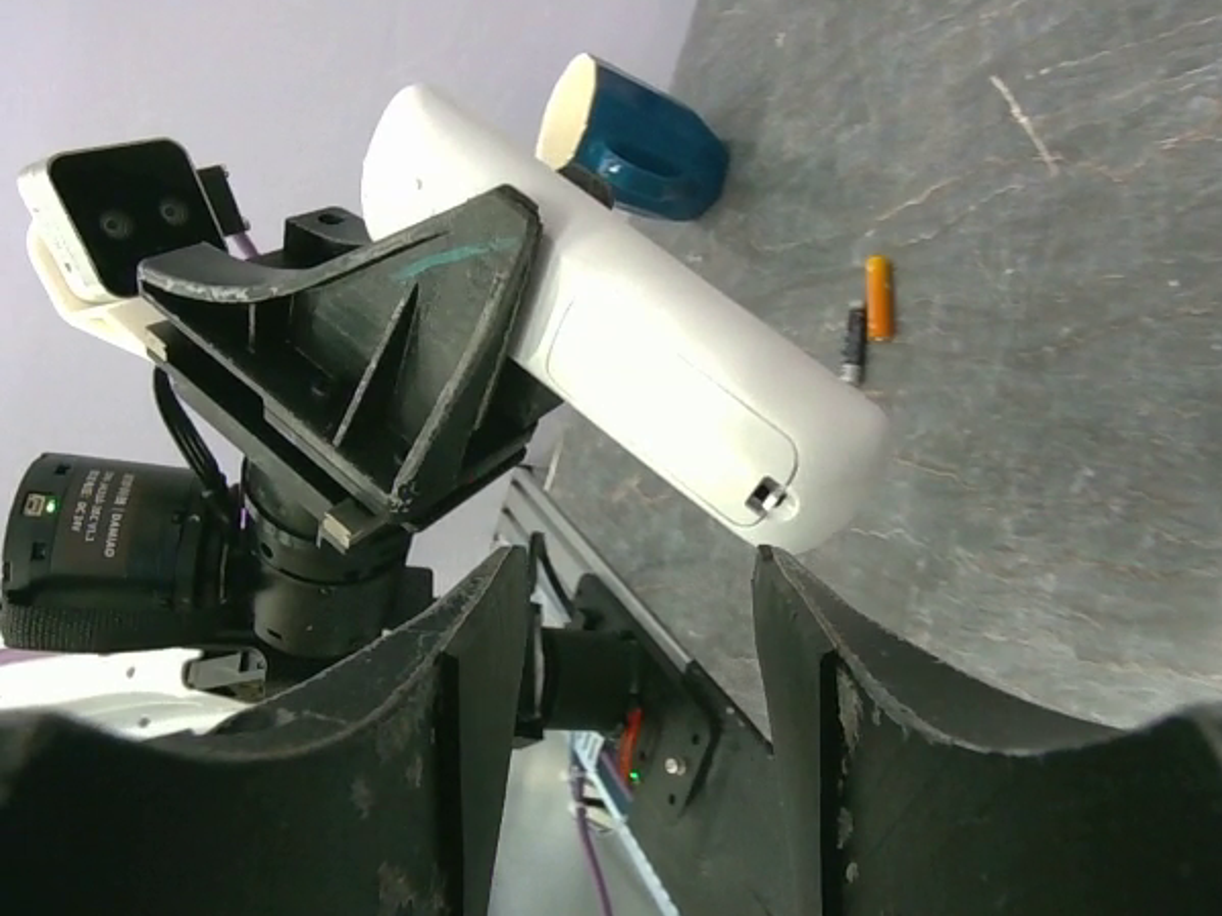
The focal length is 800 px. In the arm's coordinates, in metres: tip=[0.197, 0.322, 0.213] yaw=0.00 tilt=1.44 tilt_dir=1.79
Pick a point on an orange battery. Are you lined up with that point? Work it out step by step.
Orange battery: pixel (878, 264)
Where the gripper would land if lowered vertically: (1187, 662)
Gap right in the picture ~ -0.082 m
Gap up in the picture ~ 0.206 m
Picture right, in the arm's axes = (cos(yaw), sin(yaw)) = (cos(0.00), sin(0.00)) = (1.000, 0.000)
Picture up, in the arm's axes = (-sin(yaw), cos(yaw)) = (0.000, 1.000)
Move = gap right * picture right + gap up * picture up = -0.082 * (1.000, 0.000) + 0.206 * (0.000, 1.000) = (-0.082, 0.206) m
Goal = tip + move = (0.197, 0.322) + (-0.082, 0.206) = (0.115, 0.528) m
Distance to move = sqrt((-0.082)**2 + 0.206**2) = 0.222 m
Lined up (within 0.02 m)? 0.222 >= 0.02, so no
